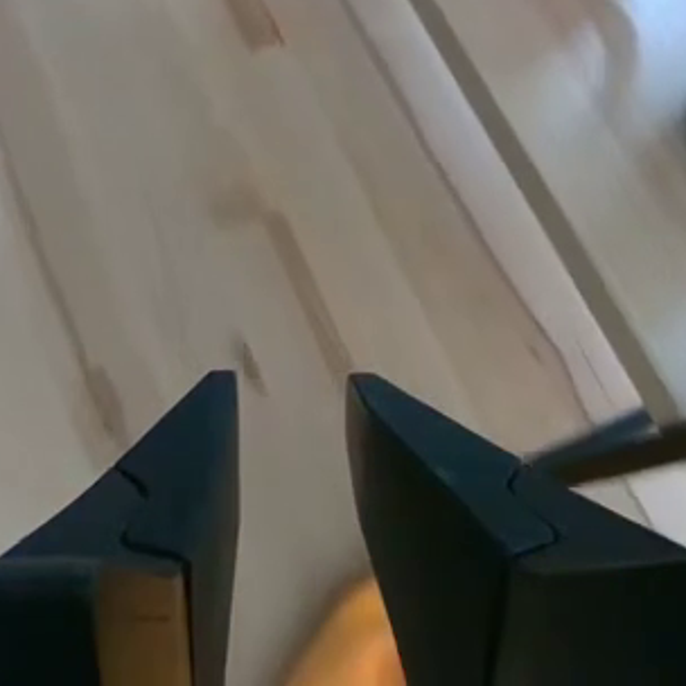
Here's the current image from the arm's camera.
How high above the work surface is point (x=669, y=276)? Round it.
15 centimeters
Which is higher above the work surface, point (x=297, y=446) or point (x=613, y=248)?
point (x=613, y=248)
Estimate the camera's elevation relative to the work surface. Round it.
33 centimeters
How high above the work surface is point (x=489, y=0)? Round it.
15 centimeters
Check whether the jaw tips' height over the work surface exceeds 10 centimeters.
yes
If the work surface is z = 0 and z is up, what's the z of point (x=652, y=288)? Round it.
15 centimeters
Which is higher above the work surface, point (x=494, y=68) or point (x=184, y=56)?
point (x=494, y=68)
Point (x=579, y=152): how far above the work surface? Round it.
15 centimeters
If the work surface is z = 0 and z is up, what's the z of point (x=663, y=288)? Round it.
15 centimeters
